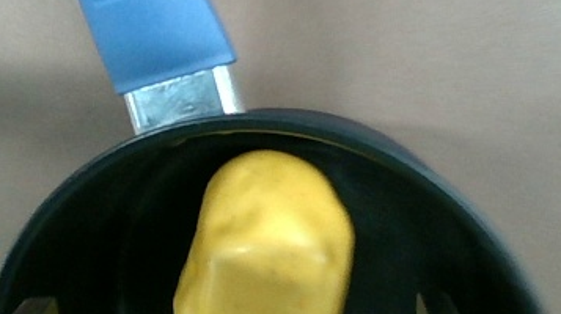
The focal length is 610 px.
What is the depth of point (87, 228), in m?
0.215
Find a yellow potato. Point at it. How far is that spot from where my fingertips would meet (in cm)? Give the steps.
Where the fingertips would meet: at (238, 305), depth ≈ 16.4 cm
Yellow potato: at (264, 273), depth ≈ 18.0 cm
Forward = object depth - fingertip depth = 18.0 - 16.4 = 1.6 cm
Right of the fingertips ≈ 0.7 cm
Down from the fingertips ≈ -0.3 cm
Straight-line distance = √(forward² + right² + down²) = √(1.6² + 0.7² + (-0.3)²) = 1.8 cm
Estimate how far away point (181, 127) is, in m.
0.163
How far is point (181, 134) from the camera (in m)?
0.164
